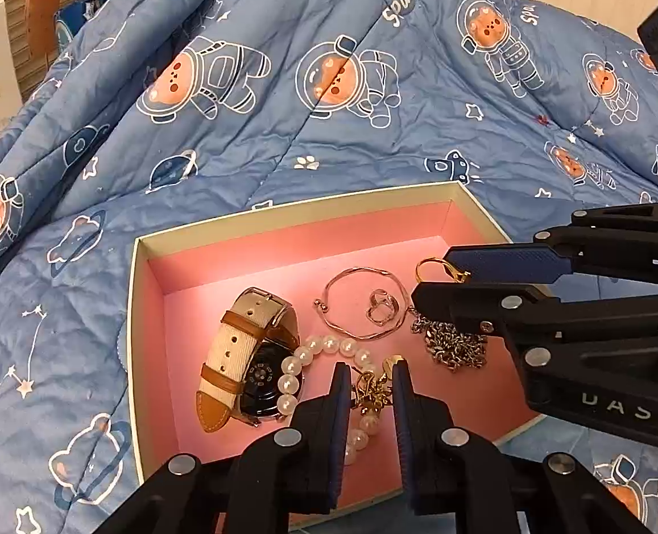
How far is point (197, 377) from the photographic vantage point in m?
0.167

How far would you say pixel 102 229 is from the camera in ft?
0.765

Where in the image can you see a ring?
(362,303)

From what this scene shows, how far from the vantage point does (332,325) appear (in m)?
0.188

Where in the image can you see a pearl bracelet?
(311,354)

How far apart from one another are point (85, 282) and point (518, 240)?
1.062ft

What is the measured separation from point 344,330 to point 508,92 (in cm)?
34.6

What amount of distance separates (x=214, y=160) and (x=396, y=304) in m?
0.203

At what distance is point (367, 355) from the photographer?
176mm

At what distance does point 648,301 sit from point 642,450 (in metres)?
0.165

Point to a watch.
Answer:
(243, 348)

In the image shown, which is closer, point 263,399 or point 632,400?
point 632,400

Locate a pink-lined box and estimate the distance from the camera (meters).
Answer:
[294,212], 0.190 meters

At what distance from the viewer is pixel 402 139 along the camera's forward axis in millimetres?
316

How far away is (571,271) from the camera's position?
116 millimetres

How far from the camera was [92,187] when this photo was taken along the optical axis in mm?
245

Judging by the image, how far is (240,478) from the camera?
0.208 ft

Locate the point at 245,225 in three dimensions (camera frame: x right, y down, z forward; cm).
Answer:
(-4.5, -2.3, 18.5)

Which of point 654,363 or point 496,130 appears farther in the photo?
point 496,130

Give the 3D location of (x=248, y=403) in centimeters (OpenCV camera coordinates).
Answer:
(-3.9, 6.3, 15.0)

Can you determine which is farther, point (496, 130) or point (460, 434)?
point (496, 130)

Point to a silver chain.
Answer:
(451,345)

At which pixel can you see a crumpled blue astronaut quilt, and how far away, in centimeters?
[317,70], 27.6 centimeters
